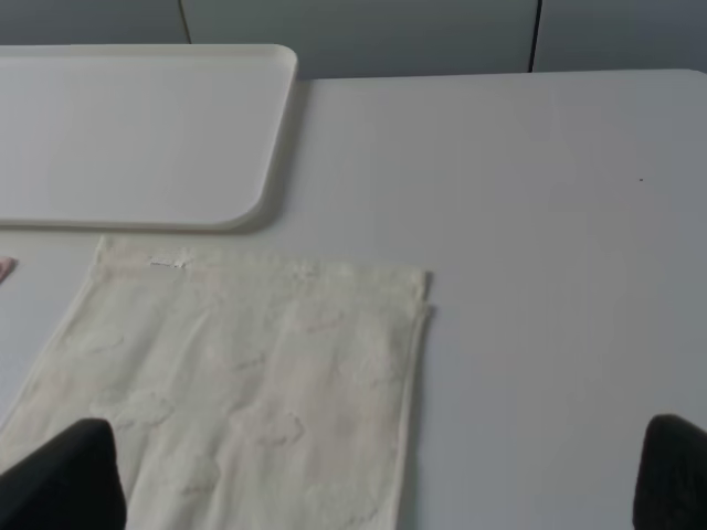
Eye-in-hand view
**Determine whether point x=49, y=162 is positioned farther from the camera than point x=513, y=402. (yes/no)**
Yes.

**Point x=75, y=459 and point x=214, y=447: which is further from the camera?**
Point x=214, y=447.

**what is the distance from camera to point x=65, y=362 minus the distance to point x=263, y=465**
Approximately 60 mm.

**Guess how far point x=643, y=160 is from the lens.**
Approximately 545 mm.

**How distant is point x=75, y=459 from point x=643, y=160?**
Approximately 537 mm.

